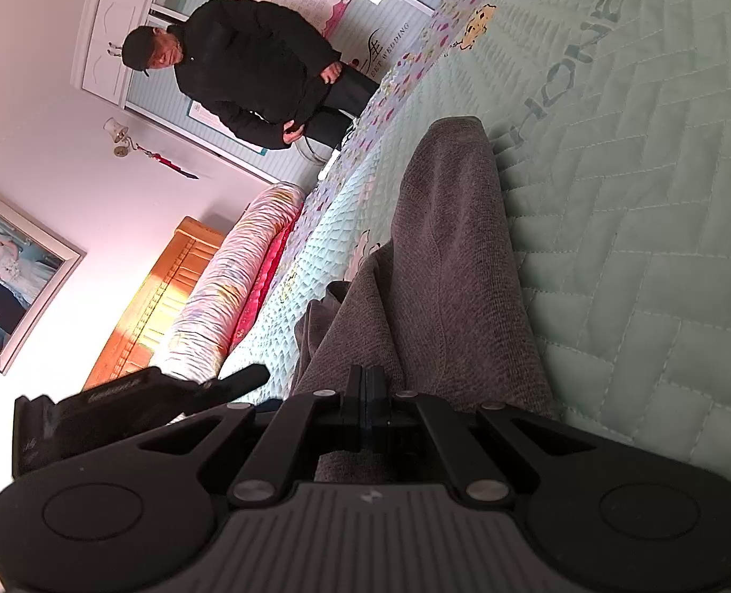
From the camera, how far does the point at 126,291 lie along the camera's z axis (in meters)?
1.66

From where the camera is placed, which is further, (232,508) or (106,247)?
(106,247)

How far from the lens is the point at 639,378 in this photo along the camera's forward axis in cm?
6.8

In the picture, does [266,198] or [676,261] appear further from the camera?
[266,198]

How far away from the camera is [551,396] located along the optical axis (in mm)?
90

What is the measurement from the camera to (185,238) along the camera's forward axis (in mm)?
1784

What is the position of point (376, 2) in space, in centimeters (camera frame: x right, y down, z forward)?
(4.6, -148.8, 162.2)

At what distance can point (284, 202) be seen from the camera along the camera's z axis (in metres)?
1.60

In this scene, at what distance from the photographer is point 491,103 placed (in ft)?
0.72

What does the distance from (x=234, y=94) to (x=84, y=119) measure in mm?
1586

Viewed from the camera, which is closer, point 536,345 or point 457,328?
point 536,345

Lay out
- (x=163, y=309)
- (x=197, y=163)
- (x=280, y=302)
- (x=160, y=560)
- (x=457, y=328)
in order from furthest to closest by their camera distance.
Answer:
(x=197, y=163), (x=163, y=309), (x=280, y=302), (x=457, y=328), (x=160, y=560)

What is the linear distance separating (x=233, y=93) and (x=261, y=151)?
3.682ft

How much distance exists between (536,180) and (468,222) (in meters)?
0.03

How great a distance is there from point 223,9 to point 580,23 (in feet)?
4.66

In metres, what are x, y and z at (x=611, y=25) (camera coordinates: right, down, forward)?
(0.110, -0.121, 0.121)

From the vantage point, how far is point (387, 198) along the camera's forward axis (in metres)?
0.35

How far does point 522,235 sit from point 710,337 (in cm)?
8.5

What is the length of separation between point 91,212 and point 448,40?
6.575 ft

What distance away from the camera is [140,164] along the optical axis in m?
2.05

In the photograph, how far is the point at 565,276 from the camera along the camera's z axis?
104 millimetres

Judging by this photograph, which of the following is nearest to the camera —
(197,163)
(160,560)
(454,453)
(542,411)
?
(160,560)

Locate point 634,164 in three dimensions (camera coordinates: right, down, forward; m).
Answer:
(0.077, -0.037, 0.091)
